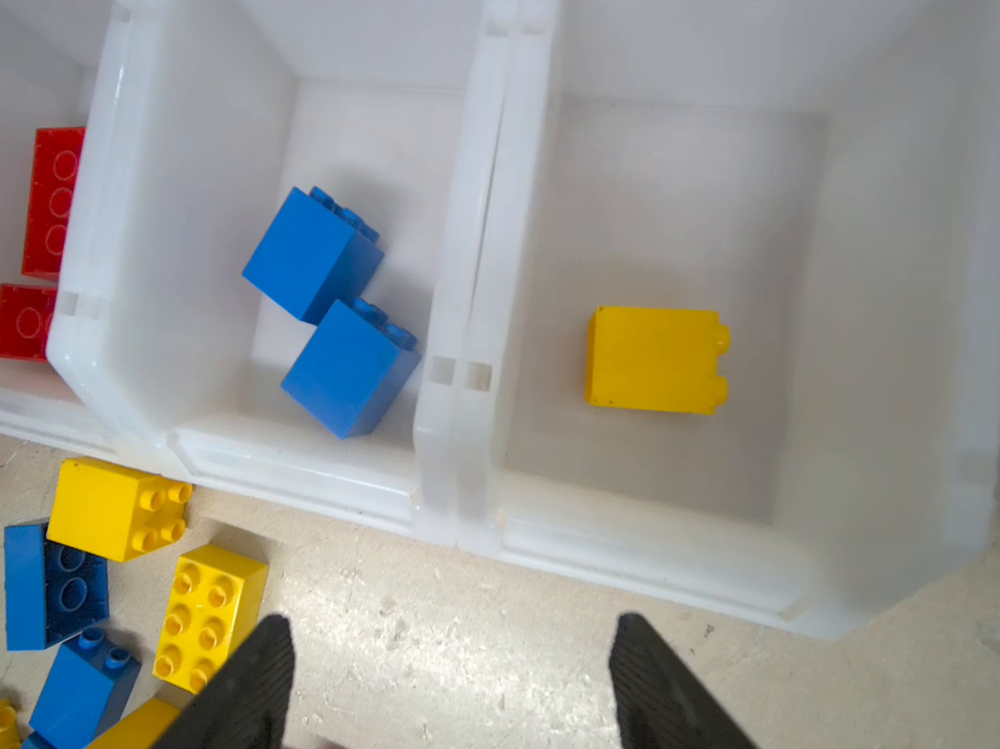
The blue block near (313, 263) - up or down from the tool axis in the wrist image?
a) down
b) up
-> b
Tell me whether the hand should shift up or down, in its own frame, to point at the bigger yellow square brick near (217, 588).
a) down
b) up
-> a
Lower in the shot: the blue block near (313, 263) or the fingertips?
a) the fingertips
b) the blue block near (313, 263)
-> a
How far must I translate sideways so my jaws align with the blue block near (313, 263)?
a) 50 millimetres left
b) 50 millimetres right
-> a
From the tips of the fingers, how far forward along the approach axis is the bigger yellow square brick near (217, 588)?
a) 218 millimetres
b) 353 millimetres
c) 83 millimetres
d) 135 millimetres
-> c
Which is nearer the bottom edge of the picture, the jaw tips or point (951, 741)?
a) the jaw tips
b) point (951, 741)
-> b
